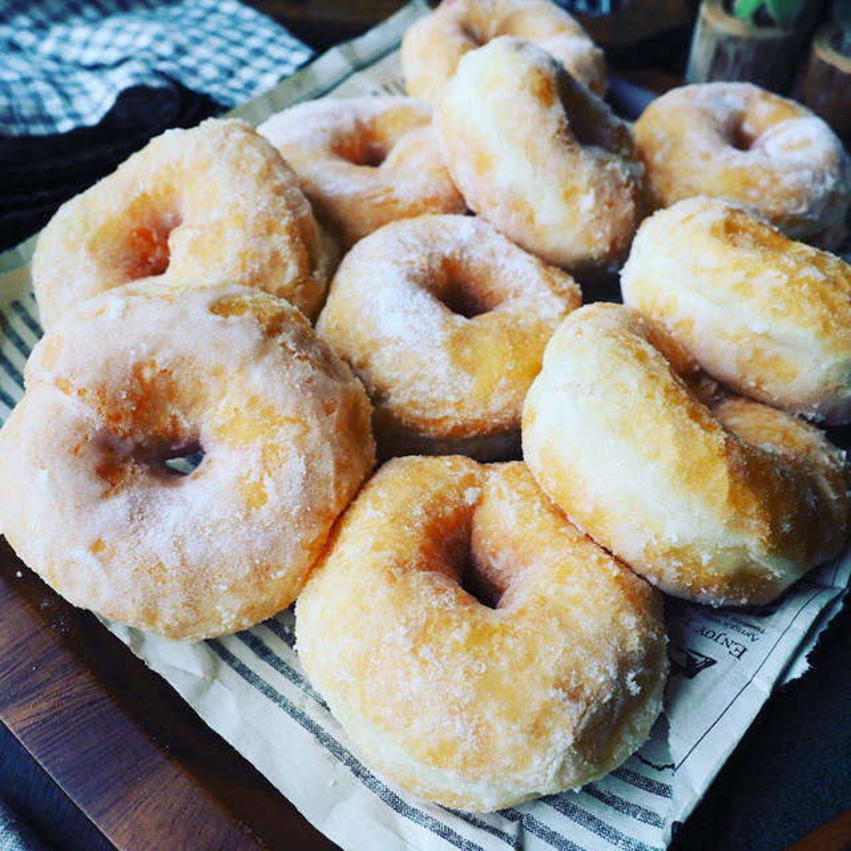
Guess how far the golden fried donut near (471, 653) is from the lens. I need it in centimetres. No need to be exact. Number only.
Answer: 29
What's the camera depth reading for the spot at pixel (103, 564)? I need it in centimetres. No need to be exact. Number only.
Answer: 30
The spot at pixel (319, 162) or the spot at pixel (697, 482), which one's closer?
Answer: spot at pixel (697, 482)
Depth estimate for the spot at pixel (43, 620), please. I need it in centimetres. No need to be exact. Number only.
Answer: 32
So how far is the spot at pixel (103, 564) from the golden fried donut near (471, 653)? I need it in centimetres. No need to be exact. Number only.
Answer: 9
